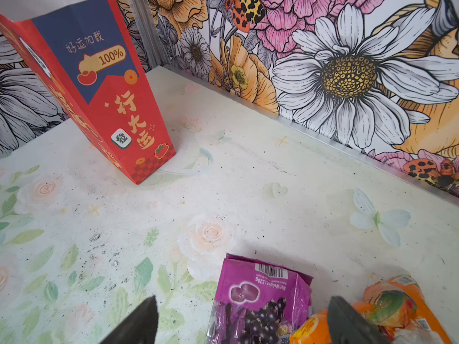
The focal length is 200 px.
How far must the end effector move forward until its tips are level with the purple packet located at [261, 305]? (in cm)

10 cm

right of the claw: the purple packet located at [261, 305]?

Yes

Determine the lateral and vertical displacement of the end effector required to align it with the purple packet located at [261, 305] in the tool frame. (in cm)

Right: 3 cm; down: 14 cm

